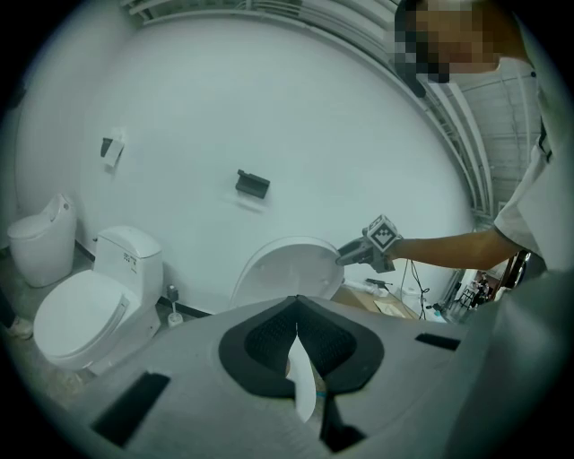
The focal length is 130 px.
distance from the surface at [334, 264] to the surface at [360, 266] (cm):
71.7
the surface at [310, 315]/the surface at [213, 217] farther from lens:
surface at [213, 217]
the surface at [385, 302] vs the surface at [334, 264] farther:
surface at [385, 302]
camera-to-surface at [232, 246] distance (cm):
76.0
